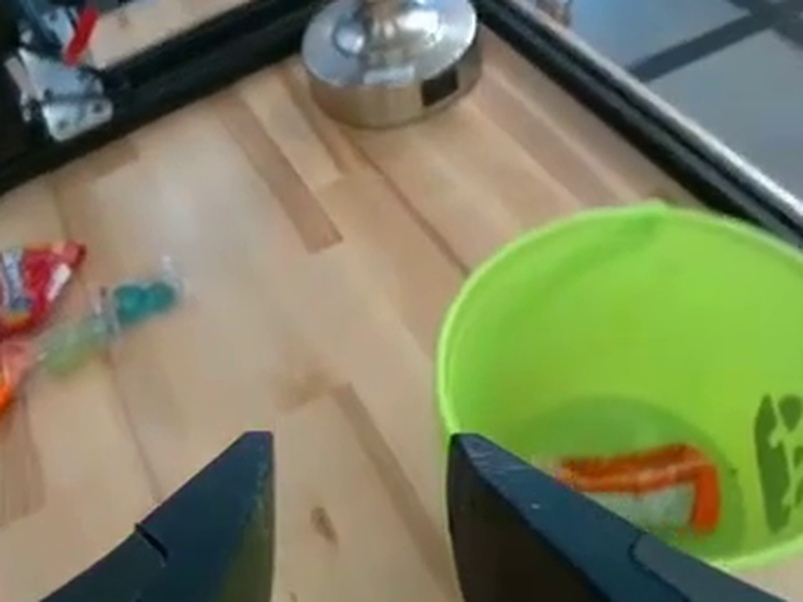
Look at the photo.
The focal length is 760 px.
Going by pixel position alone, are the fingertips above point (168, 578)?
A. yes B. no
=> A
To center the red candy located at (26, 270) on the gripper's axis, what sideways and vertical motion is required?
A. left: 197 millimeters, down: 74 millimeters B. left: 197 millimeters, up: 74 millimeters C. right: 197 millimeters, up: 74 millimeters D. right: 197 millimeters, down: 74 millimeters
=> A
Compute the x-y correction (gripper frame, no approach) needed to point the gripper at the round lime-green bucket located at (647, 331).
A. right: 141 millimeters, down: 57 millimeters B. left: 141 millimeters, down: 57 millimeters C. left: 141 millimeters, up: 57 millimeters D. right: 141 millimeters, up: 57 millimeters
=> A
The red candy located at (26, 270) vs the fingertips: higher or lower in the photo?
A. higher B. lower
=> A
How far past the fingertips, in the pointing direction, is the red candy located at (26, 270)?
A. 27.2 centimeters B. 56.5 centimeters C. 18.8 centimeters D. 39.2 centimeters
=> D
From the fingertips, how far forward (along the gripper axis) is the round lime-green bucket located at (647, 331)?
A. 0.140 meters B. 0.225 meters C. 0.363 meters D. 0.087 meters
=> B
